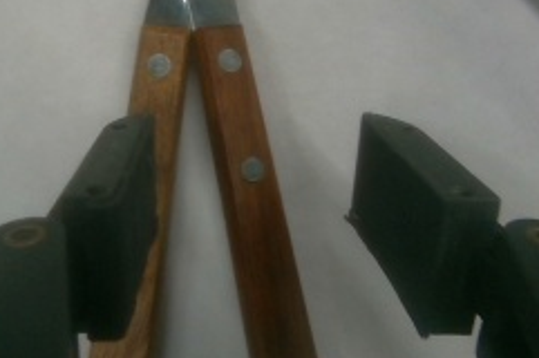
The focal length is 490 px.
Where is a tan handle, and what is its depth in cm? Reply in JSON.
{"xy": [282, 356], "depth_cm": 11.3}
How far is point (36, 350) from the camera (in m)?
0.047
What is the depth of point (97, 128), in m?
0.136
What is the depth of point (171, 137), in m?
0.113
